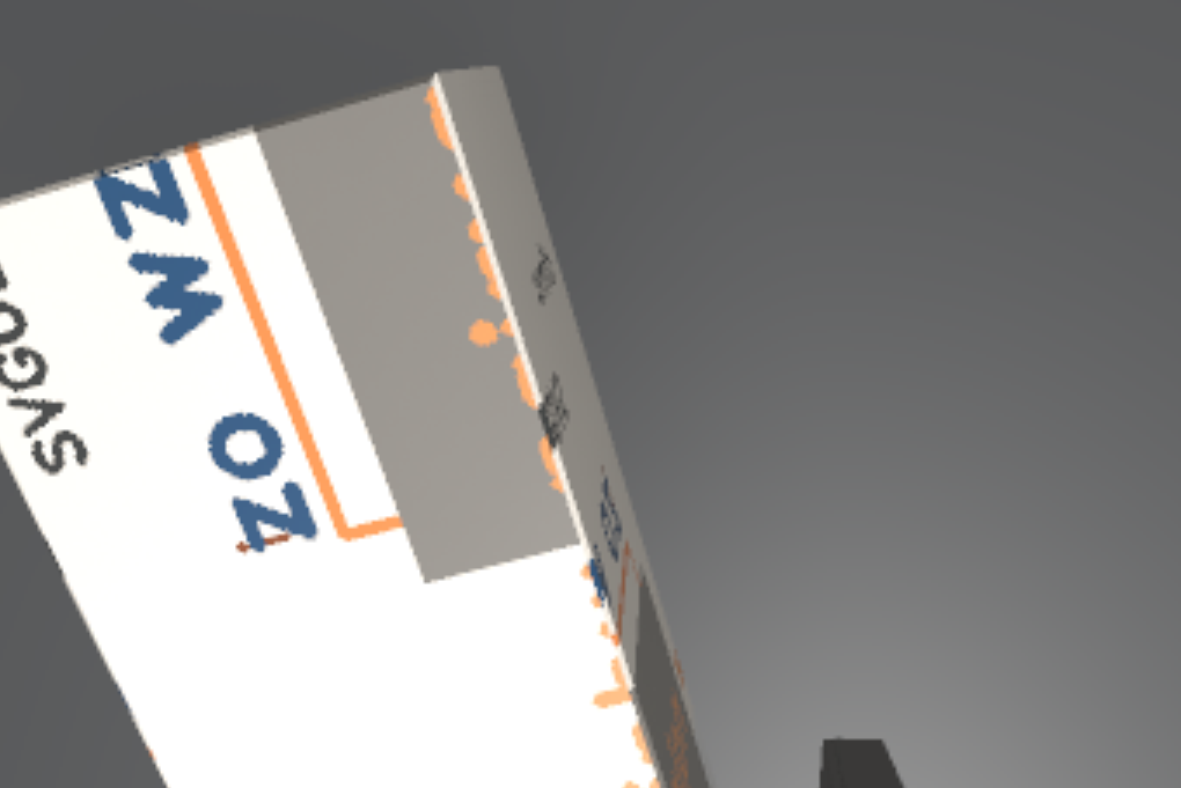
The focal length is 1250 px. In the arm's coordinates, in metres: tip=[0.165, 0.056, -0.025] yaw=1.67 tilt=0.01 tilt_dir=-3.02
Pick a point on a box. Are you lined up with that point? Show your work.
Box: at (362, 571)
Where the gripper would land: (426, 668)
Gap right in the image ≈ -0.008 m
Gap up in the image ≈ 0.015 m
Image right, in the arm's axes = (cos(yaw), sin(yaw)) = (cos(1.67), sin(1.67)) = (-0.099, 0.995)
Image up, in the arm's axes = (-sin(yaw), cos(yaw)) = (-0.995, -0.099)
Move = gap right * image right + gap up * image up = -0.008 * (-0.099, 0.995) + 0.015 * (-0.995, -0.099) = (-0.014, -0.009) m
Goal = tip + move = (0.165, 0.056) + (-0.014, -0.009) = (0.151, 0.047) m
Length of the move = sqrt((-0.014)^2 + (-0.009)^2) = 0.017 m
Lined up (within 0.02 m)? 0.017 < 0.02, so yes
